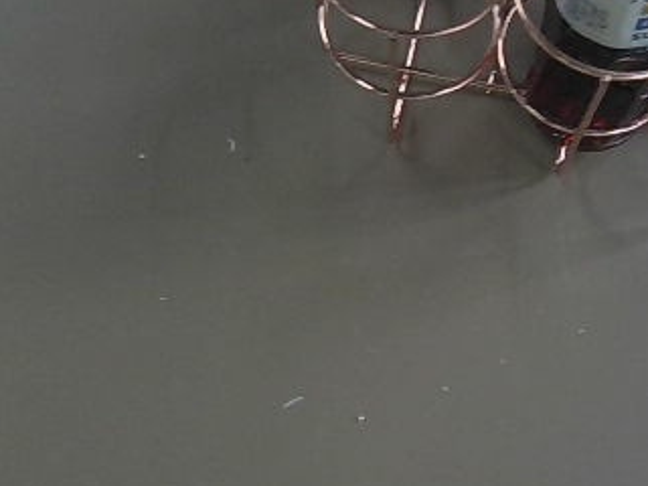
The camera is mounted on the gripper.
Estimate the camera's range to the spot at x=355, y=310.
=> 44.2 centimetres
Please estimate how far the spot at x=355, y=310 lies from the spot at x=363, y=343.
=> 1.6 centimetres
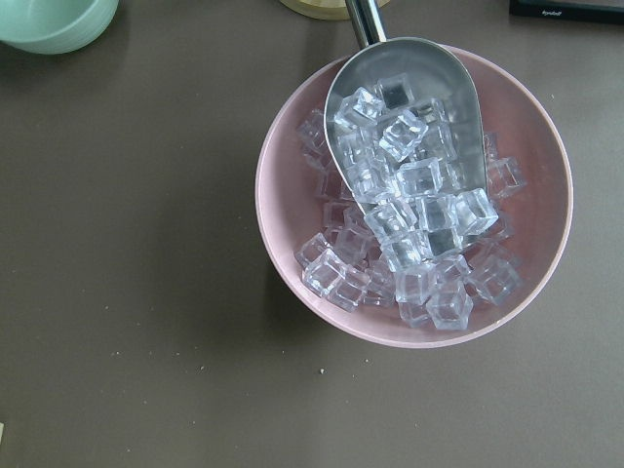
Estimate the camera's range to the spot at x=17, y=207.
=> 40.1 centimetres
Please estimate how far the spot at x=109, y=109 lies from the spot at x=492, y=250.
=> 34.8 centimetres
